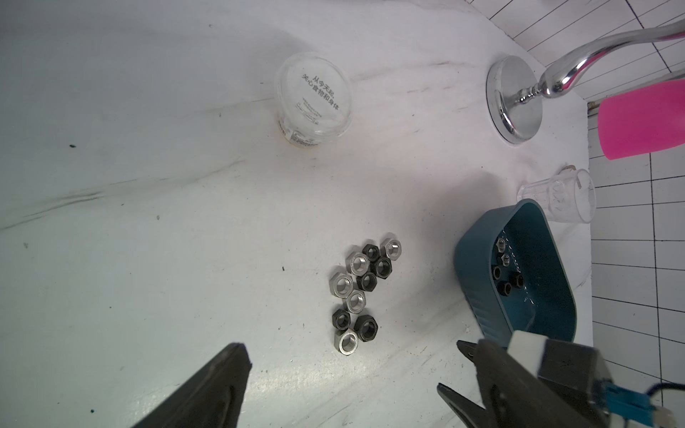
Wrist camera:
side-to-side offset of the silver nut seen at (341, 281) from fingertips 1.4 centimetres left
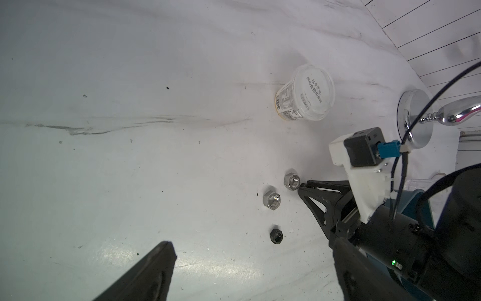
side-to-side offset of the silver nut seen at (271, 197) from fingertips 3.5 centimetres right
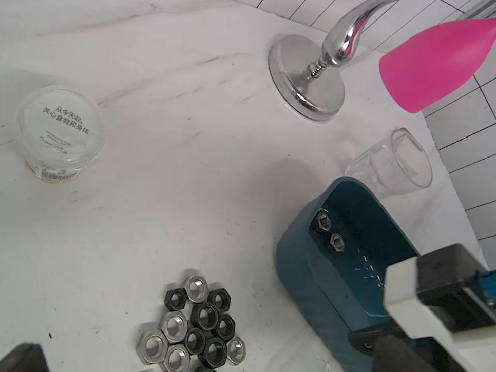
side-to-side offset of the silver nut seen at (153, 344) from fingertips 4.0 centimetres left
